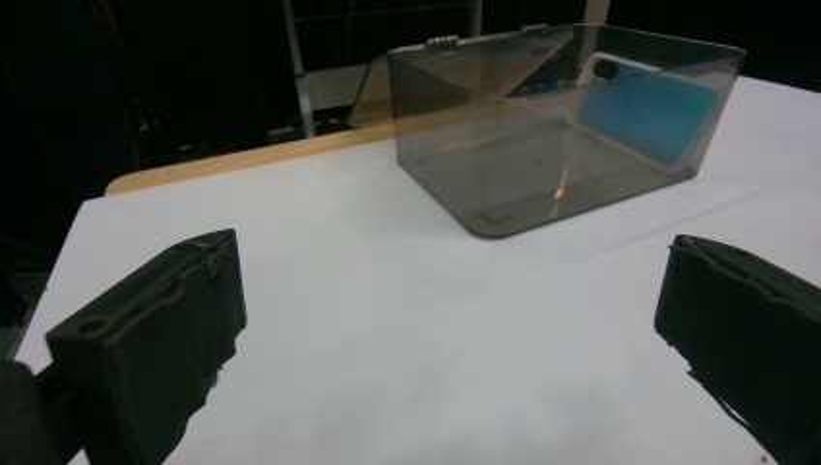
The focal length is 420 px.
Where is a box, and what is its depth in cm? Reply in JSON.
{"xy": [556, 119], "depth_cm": 25.6}
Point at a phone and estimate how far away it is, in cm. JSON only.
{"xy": [645, 107], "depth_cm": 28.3}
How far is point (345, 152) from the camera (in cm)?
42.8
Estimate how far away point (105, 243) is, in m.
0.310
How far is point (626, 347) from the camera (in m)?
0.212
